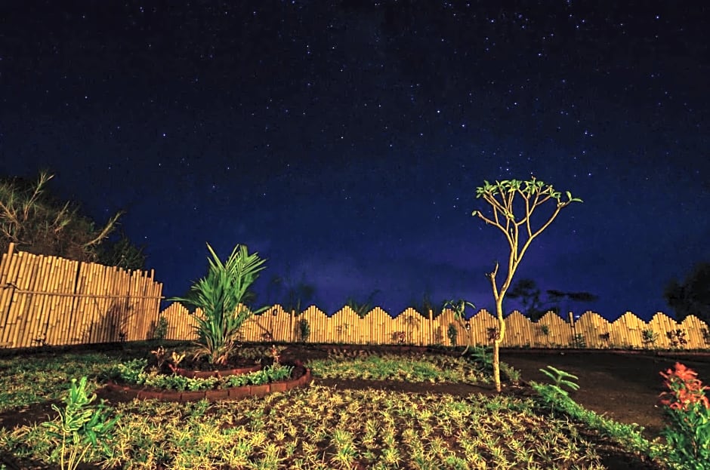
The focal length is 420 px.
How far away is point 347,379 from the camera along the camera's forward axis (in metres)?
6.88

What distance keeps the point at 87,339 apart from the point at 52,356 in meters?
1.98

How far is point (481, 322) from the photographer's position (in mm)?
14766

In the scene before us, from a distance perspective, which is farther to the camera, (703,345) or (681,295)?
(681,295)

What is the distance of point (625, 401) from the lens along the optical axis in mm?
6105

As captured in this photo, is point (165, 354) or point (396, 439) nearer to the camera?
point (396, 439)

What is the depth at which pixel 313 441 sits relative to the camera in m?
3.73

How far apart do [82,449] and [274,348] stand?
3.62 metres

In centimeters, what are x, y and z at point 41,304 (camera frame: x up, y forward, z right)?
(-156, 934, -705)

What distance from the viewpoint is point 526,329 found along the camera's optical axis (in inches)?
594

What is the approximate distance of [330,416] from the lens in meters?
4.50

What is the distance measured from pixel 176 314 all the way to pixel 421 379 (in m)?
10.4

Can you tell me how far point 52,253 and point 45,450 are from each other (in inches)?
502

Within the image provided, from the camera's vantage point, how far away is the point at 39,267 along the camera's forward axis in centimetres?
945

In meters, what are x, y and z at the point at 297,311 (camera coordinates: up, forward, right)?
(-2.72, 14.83, -2.03)

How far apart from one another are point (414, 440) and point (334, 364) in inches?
185

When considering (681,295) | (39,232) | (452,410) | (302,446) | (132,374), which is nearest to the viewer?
(302,446)

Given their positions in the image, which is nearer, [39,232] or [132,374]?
[132,374]

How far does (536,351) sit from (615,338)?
4146 millimetres

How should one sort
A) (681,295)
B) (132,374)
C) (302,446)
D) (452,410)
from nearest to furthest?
(302,446) → (452,410) → (132,374) → (681,295)

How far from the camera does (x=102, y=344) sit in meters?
10.6

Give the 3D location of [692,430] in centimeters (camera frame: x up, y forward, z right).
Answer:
(-132, 280, 227)

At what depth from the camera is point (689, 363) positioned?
1102cm
